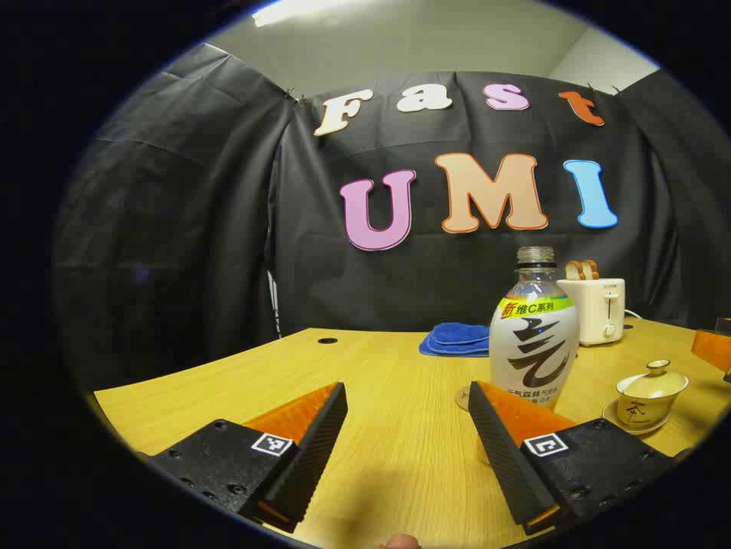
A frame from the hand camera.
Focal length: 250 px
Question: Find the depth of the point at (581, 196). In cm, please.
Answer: Roughly 54.2 centimetres.

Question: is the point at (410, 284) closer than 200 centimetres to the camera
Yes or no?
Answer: Yes.

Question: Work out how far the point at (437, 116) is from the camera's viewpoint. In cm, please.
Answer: Somewhere near 73.7 centimetres.

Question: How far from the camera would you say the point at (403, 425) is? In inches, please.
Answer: It's 8.7 inches away.

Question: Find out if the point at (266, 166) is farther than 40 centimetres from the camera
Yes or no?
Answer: Yes.

